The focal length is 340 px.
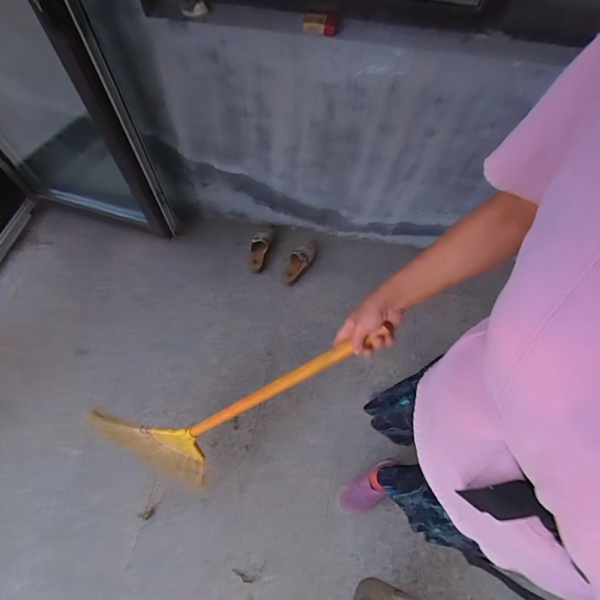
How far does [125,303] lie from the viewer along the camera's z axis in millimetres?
1428

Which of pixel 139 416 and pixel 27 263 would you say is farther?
pixel 27 263

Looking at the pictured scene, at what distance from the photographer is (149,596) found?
3.270 feet

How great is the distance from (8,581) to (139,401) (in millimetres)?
587

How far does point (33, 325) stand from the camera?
1432 millimetres

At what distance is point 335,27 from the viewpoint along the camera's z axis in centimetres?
92.6

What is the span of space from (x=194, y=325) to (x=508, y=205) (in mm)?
1219

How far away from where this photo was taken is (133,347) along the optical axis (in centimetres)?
135.0

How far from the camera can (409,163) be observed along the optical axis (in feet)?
3.90

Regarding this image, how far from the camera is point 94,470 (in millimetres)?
1155

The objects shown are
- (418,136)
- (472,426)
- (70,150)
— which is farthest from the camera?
(70,150)

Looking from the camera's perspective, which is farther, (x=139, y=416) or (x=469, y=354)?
(x=139, y=416)

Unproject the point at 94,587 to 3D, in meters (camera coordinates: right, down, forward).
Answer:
(-0.609, 0.853, 1.002)

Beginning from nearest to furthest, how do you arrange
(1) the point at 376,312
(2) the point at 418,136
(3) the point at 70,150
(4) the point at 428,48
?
(1) the point at 376,312 < (4) the point at 428,48 < (2) the point at 418,136 < (3) the point at 70,150

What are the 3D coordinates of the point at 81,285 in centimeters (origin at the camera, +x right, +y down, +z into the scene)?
(-98.1, -6.6, 151.6)

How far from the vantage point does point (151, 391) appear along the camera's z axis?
50.47 inches

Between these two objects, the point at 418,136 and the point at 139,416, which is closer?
the point at 418,136

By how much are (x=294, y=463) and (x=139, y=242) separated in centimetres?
118.3

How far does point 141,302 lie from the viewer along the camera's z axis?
4.695 ft

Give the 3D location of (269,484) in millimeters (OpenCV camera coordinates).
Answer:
(-105, 627, 1144)

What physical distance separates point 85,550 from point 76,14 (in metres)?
1.51

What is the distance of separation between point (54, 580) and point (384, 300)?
1.30 metres

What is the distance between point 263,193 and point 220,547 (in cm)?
128.7
